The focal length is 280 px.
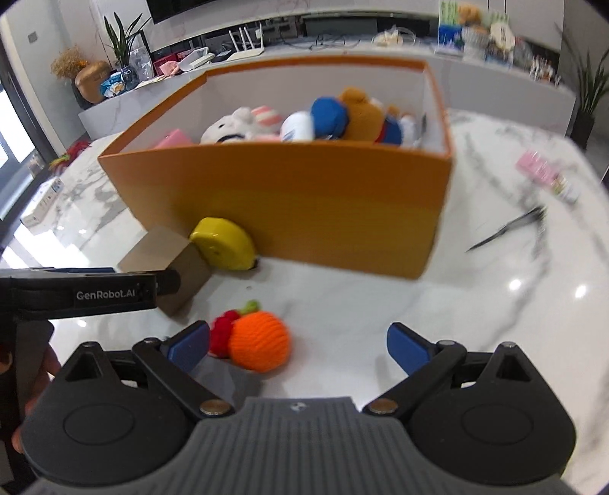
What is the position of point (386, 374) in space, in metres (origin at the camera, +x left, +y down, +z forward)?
(-0.060, 0.074, 0.164)

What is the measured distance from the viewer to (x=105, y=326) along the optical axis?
222 mm

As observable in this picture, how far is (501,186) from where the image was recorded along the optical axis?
0.257 m

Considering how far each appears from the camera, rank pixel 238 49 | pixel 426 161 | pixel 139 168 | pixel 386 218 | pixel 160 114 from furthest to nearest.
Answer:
pixel 238 49 → pixel 160 114 → pixel 139 168 → pixel 386 218 → pixel 426 161

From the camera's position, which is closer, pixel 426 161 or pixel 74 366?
pixel 74 366

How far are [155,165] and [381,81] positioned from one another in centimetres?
25.8

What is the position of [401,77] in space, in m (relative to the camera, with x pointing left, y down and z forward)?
(-0.124, -0.206, 0.259)

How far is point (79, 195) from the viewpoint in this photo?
407 mm

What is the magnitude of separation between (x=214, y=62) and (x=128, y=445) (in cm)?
175.2

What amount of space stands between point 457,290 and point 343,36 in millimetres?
1612

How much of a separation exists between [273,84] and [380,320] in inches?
12.11

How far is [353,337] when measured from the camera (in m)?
0.183

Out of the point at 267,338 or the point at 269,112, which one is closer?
the point at 267,338

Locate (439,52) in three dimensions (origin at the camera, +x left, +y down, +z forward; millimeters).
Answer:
(-685, -956, 928)

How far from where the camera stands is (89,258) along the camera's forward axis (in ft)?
0.946

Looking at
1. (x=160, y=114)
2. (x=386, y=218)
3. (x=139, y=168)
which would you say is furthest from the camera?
(x=160, y=114)

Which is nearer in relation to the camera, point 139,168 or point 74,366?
point 74,366

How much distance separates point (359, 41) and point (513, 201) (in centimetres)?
135.5

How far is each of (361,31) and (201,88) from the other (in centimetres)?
139.5

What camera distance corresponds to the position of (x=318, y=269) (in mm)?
223

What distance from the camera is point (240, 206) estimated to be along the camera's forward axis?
0.655ft

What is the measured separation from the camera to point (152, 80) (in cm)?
142.9

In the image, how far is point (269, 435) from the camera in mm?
47
